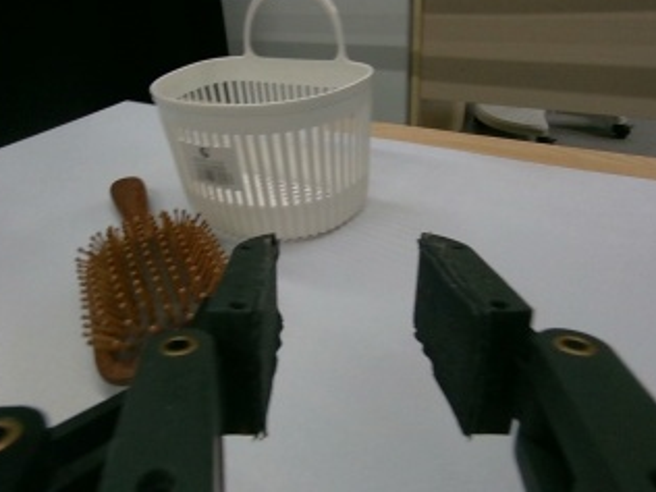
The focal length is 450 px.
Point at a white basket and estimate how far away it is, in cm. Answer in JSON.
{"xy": [264, 117], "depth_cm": 26.3}
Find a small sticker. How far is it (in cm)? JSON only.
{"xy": [212, 160], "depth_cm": 29.0}
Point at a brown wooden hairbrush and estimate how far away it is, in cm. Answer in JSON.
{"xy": [152, 262], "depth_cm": 27.7}
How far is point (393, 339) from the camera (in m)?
0.236
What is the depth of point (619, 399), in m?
0.056
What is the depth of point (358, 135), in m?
0.300
